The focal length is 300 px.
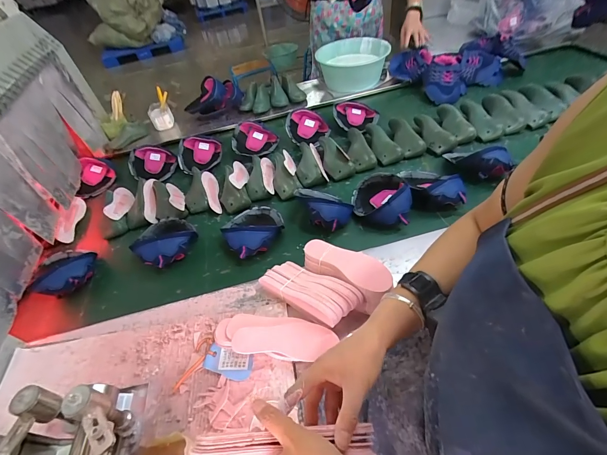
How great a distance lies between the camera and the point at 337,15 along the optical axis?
5.020 feet

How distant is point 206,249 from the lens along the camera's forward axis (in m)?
0.83

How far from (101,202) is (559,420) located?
1151 millimetres

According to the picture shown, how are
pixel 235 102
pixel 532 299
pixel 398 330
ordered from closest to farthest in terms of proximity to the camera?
pixel 532 299 < pixel 398 330 < pixel 235 102

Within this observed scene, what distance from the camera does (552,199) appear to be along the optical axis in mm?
228

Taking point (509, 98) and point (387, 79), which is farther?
point (387, 79)

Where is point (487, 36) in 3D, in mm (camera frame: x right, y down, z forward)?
(855, -893, 1410)

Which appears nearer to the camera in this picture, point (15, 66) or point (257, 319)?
point (257, 319)

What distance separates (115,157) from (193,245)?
0.73 meters

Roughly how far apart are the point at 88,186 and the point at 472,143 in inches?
53.31

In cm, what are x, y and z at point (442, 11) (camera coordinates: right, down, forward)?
(91.8, -143.2, 200.4)

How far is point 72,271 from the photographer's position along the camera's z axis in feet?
2.48

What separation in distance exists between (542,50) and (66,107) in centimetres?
202.0

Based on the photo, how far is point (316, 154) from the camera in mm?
985

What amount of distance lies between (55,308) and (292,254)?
0.61m

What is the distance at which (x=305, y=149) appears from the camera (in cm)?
100.8

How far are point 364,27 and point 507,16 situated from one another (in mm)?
651

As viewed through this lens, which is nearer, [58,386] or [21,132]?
[58,386]

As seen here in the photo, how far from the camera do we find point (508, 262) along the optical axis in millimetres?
225

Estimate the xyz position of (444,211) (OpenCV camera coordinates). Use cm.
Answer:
(36.5, -4.1, 78.2)

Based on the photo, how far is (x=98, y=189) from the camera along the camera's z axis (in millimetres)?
1110

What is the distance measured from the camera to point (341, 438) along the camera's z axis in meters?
0.31

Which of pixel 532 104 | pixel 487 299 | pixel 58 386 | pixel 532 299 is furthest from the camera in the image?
pixel 532 104
